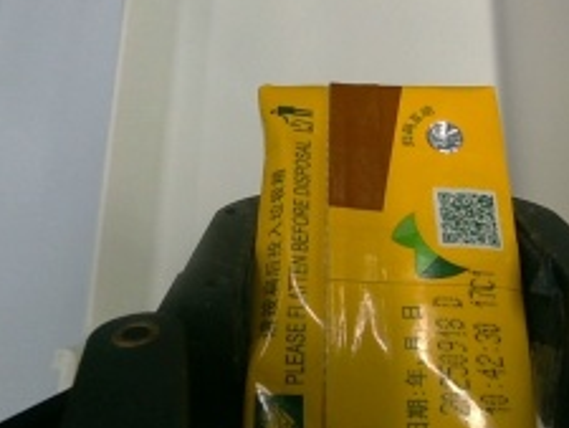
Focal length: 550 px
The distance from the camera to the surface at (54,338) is 10.4 inches.
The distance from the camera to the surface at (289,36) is 11.6 inches.
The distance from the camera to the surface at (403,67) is 11.2 inches.
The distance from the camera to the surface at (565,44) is 8.7 inches.
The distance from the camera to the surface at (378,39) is 11.4 inches.
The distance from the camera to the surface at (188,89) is 11.4 inches.
